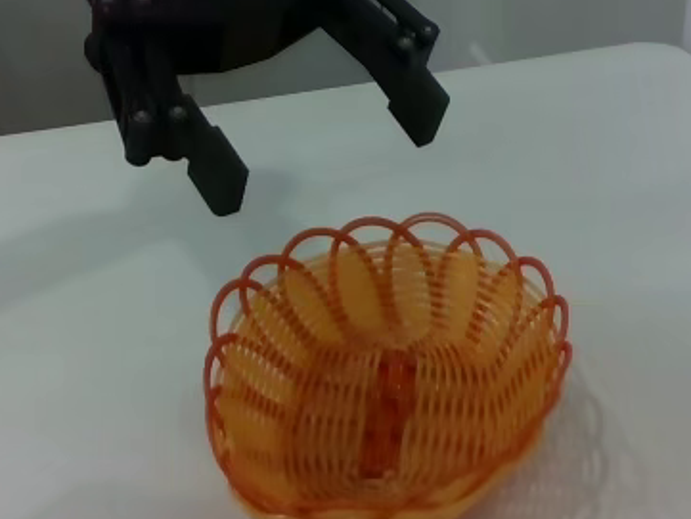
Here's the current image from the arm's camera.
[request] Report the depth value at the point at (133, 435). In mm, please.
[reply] 486
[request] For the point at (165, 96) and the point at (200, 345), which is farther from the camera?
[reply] point at (200, 345)
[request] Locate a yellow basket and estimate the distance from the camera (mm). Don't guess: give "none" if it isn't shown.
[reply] (481, 447), 450mm
